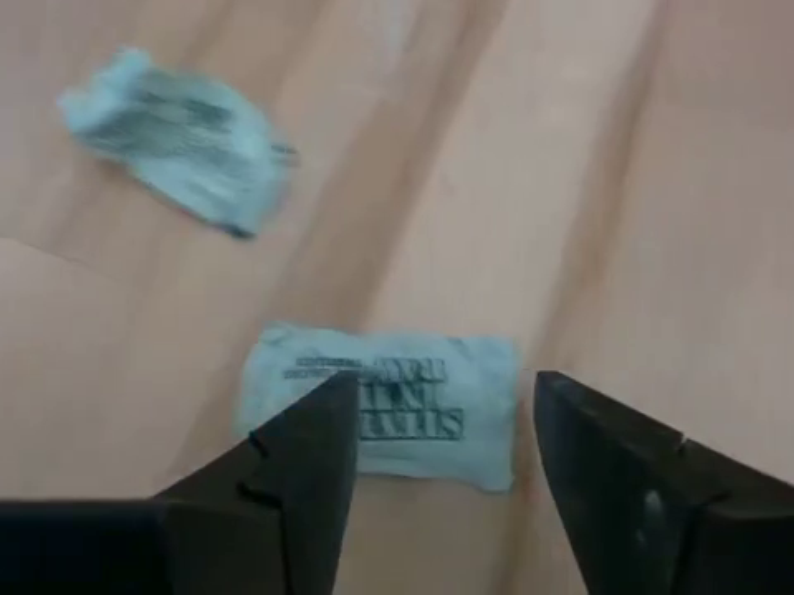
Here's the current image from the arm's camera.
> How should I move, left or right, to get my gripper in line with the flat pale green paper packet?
left
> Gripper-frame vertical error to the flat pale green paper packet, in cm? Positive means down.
0.3
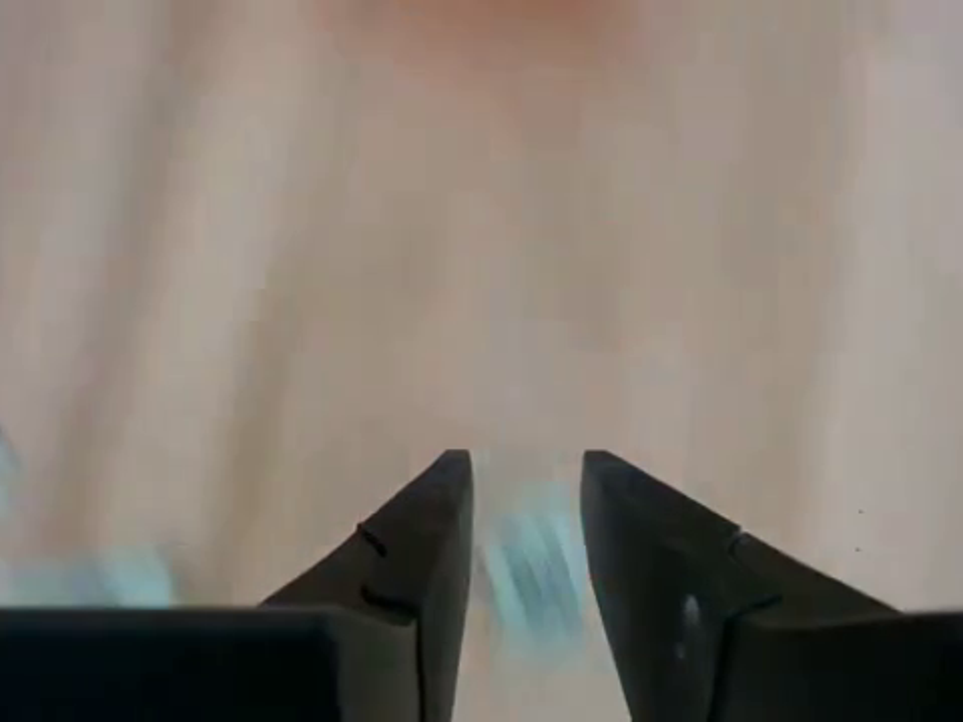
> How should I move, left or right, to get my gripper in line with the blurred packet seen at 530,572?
right
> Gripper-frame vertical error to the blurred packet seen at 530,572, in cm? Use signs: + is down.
7.9
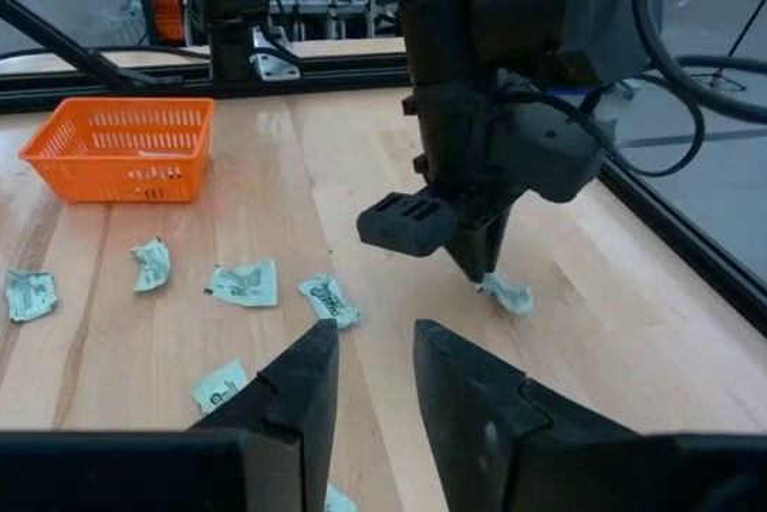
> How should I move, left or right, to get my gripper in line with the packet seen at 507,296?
right
